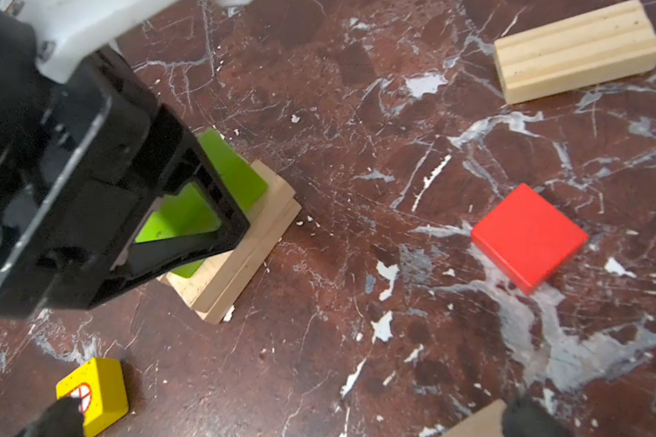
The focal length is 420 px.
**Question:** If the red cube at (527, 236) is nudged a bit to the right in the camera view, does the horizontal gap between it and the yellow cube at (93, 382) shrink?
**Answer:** no

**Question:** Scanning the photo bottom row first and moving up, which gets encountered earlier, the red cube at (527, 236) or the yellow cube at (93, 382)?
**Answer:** the yellow cube

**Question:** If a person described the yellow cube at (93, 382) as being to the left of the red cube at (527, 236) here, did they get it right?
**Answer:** yes

